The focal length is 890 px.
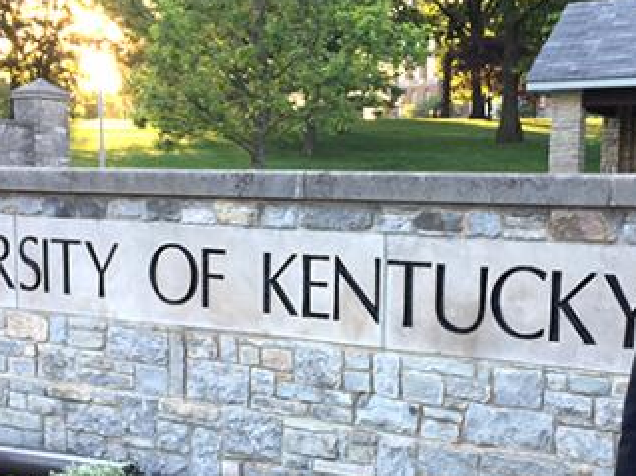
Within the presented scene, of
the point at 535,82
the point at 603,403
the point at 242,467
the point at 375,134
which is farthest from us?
the point at 375,134

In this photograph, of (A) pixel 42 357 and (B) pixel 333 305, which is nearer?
(B) pixel 333 305

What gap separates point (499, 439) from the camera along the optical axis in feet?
12.9

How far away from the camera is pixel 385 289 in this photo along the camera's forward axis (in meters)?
4.19

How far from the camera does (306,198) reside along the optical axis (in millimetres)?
4346

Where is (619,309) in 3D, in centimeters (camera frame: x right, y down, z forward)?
(127, 30, 367)

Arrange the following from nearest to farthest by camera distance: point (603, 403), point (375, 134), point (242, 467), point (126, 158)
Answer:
point (603, 403)
point (242, 467)
point (126, 158)
point (375, 134)

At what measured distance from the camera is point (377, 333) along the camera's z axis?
4.22m

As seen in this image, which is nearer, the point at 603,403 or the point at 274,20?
the point at 603,403

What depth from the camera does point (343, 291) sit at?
14.1ft

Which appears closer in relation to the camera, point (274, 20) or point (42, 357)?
point (42, 357)

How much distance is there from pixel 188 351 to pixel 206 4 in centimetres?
1056

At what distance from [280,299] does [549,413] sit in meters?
1.45

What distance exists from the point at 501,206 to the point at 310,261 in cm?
101

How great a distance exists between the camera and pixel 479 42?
3348 centimetres

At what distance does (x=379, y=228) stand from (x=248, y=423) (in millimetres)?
1259

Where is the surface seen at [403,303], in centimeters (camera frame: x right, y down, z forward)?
(40, 31, 414)

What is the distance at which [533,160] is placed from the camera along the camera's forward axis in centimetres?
2602

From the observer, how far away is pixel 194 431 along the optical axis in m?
4.72

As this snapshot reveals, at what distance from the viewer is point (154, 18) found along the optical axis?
1841 centimetres

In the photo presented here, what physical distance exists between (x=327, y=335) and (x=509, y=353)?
923 millimetres

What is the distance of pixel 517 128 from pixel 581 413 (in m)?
27.3

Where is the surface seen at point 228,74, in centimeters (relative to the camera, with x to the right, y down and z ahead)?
(-140, -257, 1442)
